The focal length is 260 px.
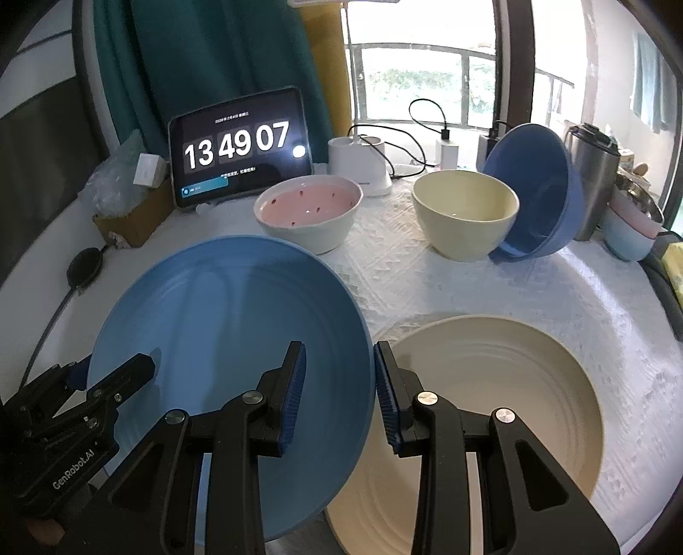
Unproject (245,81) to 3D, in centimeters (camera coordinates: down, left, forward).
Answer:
(-36.0, 16.9, 35.7)

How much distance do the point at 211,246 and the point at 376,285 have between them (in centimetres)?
15.5

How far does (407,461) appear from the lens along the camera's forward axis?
13.8cm

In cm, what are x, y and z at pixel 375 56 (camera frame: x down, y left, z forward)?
(-152.5, -26.0, 130.9)

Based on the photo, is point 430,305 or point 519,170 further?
point 519,170

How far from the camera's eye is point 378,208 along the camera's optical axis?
13.82 inches

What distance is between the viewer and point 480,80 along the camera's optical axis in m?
1.277

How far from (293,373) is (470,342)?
0.139 meters

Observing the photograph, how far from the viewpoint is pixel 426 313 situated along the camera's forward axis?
0.223 meters

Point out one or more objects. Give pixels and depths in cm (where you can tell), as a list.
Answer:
- tilted blue bowl [538, 192]: 24.7 cm
- steel flask [593, 171]
- cream bowl [465, 214]
- tablet clock [239, 150]: 37.6 cm
- pink bowl [310, 209]: 33.0 cm
- cream plate [491, 397]: 15.9 cm

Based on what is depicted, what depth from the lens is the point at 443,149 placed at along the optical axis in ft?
1.078

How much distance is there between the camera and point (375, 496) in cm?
12.2

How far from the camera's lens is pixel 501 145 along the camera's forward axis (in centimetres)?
25.3

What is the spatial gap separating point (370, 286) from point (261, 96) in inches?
14.57

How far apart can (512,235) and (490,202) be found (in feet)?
0.161

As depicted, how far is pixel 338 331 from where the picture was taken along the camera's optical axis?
5.56 inches

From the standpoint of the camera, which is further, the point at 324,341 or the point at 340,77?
the point at 340,77

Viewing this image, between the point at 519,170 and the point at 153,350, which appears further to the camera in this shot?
the point at 519,170
